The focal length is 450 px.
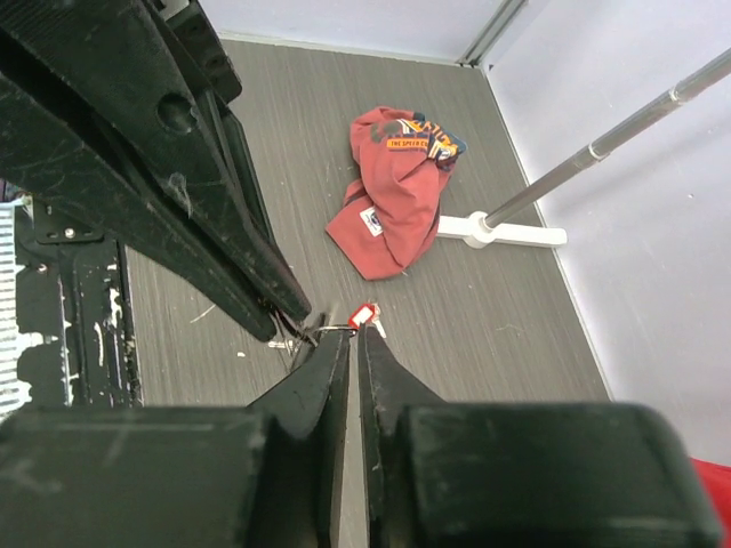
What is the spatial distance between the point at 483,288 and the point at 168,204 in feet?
2.193

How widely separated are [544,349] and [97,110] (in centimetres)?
75.2

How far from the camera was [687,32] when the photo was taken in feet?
2.022

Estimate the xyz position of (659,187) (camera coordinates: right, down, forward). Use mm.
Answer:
(453, -138, 670)

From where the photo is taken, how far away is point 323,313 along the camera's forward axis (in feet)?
2.007

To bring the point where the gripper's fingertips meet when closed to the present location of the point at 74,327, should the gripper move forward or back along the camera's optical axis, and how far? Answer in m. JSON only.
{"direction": "forward", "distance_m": 0.344}

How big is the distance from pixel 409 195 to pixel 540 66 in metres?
0.452

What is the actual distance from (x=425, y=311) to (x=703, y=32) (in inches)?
20.95

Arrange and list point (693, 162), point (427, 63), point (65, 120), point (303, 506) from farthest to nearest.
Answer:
point (427, 63) → point (693, 162) → point (65, 120) → point (303, 506)

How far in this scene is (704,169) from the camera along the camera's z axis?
2.020ft

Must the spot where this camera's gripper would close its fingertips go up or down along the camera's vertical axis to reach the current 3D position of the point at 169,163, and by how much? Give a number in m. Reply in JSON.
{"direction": "up", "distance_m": 0.045}

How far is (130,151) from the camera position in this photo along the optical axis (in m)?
0.105

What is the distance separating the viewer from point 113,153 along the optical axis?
10.3 cm

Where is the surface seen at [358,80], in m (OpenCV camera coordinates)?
(-0.002, -0.353, 0.794)

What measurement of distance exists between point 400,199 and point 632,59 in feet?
1.434

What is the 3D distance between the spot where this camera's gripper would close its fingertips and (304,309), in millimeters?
18

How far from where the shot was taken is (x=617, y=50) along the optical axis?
702 millimetres

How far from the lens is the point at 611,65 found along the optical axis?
2.338 ft

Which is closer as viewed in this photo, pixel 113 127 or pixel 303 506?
pixel 303 506

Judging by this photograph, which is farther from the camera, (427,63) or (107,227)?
(427,63)

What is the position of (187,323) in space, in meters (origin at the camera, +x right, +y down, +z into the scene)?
(-0.207, 0.054, 0.541)

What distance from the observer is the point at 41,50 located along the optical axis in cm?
7.9

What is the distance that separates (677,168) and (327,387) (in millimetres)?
749

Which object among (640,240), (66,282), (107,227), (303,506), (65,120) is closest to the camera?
(303,506)

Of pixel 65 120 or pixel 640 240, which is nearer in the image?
pixel 65 120

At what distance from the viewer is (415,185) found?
615 millimetres

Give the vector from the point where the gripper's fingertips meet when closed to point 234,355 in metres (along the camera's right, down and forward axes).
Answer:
(-0.150, 0.076, 0.399)
